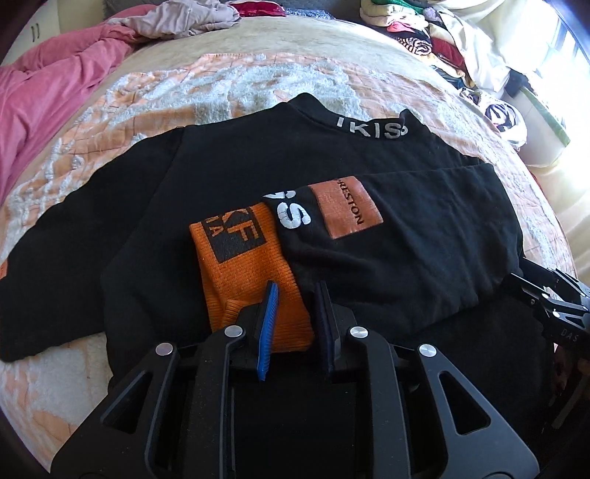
Query: Determine whether the surface at column 191, row 195 is located at a distance greater than 0.09 m from the camera. True or false?
Result: true
Query: Where along the depth axis is the surface at column 245, row 417, counting from the camera in meters?
Result: 0.086 m
Query: whats closer to the camera the surface at column 176, row 229 or the surface at column 419, row 215
Result: the surface at column 176, row 229
Query: Could you figure out which of the surface at column 419, row 135 and the surface at column 389, row 231 is farther away?
Result: the surface at column 419, row 135
Query: what depth is the surface at column 313, row 151 at
(Unit: meters)
Result: 0.180 m
Query: how far is it the surface at column 419, row 215 to the surface at column 419, row 135
(Unit: meters)
Result: 0.126 m
Query: Q: distance between the surface at column 176, row 229 and the surface at column 389, row 231 in meters?
Result: 0.141 m
